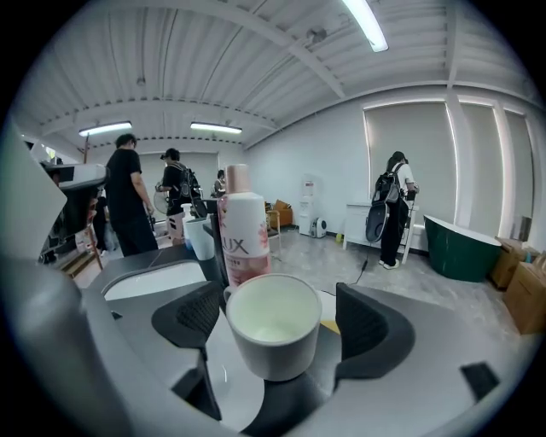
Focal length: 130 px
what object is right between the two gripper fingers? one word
cup
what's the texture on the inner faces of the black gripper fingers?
fine ridges
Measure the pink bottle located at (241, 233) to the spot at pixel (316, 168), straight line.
325 cm
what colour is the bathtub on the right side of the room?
The bathtub is dark green on the outside.
